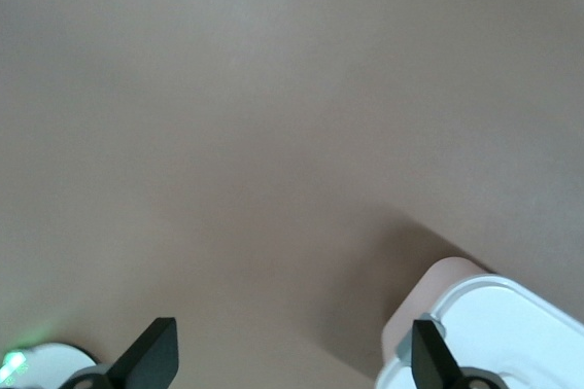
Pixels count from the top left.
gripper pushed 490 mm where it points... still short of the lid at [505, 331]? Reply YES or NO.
NO
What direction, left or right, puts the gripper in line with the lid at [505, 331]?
right
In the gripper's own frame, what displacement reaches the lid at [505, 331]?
right 227 mm, down 130 mm, forward 290 mm
